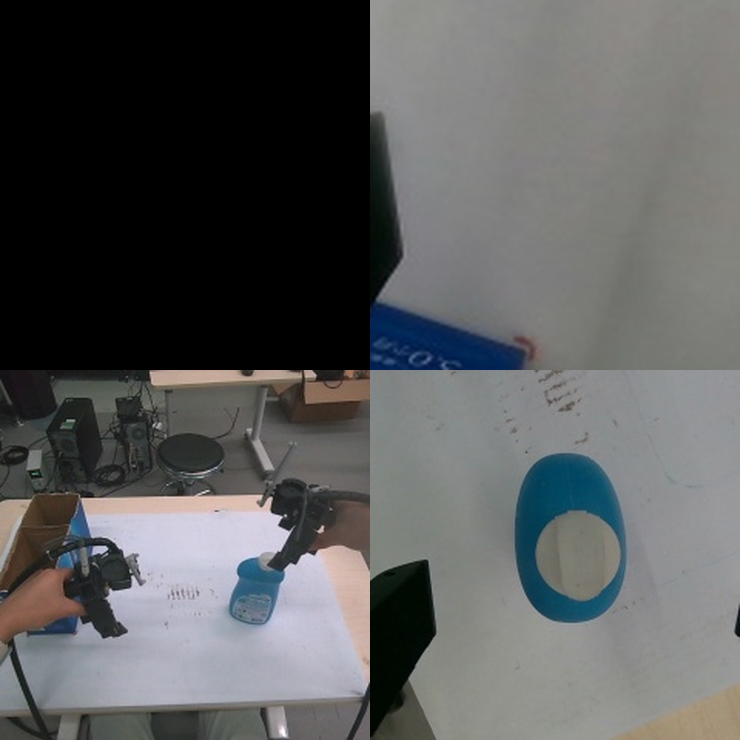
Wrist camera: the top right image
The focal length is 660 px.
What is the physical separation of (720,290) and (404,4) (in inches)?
6.26

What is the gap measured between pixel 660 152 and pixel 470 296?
9.3 centimetres

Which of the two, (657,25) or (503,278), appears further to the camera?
(503,278)

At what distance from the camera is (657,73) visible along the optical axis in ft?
0.761

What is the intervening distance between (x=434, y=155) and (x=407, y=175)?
0.045 feet

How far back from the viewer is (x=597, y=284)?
25.4 centimetres

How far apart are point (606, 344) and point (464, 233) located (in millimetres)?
69

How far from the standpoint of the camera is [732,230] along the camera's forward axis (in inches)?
9.45

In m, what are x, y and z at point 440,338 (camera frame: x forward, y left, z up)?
(0.259, 0.042, -0.057)

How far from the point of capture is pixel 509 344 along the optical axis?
10.48 inches

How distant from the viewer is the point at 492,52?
0.792 ft

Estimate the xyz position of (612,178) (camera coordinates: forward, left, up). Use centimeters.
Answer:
(24.4, -2.2, 0.3)

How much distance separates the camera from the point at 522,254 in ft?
0.843

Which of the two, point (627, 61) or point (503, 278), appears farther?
point (503, 278)

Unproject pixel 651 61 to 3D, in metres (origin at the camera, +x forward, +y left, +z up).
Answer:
(0.231, -0.035, 0.045)

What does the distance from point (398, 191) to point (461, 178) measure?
0.084ft

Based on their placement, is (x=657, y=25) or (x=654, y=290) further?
(x=654, y=290)

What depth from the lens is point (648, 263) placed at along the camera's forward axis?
0.249 metres

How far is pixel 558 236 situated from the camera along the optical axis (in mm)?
253

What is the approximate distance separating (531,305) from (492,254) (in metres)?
0.025

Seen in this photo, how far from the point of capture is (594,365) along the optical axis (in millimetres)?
262
